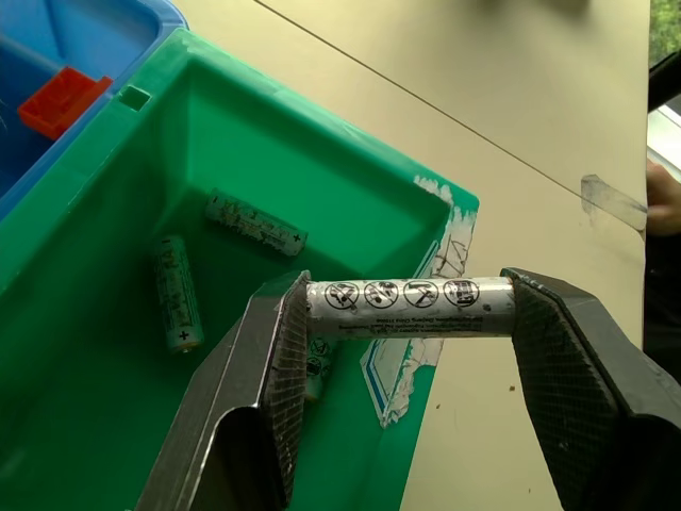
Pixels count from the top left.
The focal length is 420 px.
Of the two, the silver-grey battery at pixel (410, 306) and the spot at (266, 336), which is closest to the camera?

spot at (266, 336)

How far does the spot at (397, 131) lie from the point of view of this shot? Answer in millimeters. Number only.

260

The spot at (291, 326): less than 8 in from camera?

yes

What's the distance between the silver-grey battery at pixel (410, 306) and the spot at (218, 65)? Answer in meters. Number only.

0.106

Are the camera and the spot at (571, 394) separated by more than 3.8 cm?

yes

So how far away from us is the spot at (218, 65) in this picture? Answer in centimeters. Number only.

14.2

